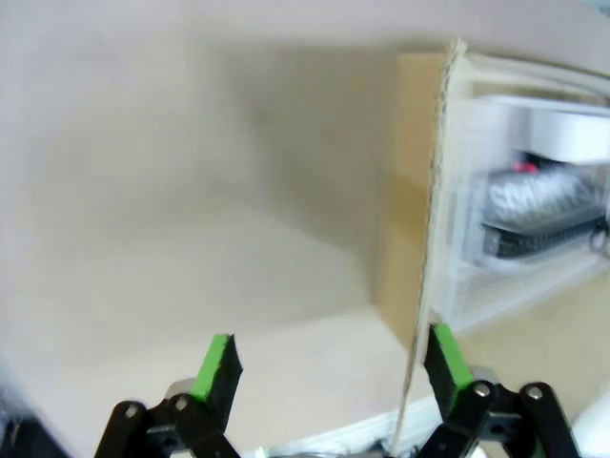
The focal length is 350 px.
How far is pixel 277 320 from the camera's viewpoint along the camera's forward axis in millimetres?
346

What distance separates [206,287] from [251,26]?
0.23m

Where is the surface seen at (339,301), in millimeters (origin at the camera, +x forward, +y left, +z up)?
(361, -37, -71)

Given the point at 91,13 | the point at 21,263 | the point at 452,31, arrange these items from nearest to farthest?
the point at 91,13
the point at 21,263
the point at 452,31

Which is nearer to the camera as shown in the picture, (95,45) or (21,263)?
(95,45)

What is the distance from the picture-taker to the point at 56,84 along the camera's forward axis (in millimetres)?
198

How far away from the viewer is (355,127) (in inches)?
11.31

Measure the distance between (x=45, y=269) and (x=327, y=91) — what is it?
0.29m

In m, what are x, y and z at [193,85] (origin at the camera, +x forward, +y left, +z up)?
(0.235, 0.083, 0.112)

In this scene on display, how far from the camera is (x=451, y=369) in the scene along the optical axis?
0.10 meters

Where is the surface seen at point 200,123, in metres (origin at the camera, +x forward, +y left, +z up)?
(0.248, 0.080, 0.085)

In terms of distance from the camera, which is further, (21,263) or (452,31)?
(452,31)

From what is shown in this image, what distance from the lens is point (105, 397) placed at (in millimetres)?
317

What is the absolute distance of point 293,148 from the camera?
0.28 metres

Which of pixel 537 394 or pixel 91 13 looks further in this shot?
pixel 91 13

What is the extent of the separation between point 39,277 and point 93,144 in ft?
0.44

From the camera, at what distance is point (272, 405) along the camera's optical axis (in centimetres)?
39.8

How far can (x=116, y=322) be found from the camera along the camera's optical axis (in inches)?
11.41

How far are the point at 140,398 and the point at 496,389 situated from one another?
37.0 centimetres

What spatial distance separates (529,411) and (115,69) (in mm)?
301

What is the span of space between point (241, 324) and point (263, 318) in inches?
0.91

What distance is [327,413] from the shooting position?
1.443 ft

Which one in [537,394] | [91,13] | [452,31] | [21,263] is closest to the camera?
[537,394]
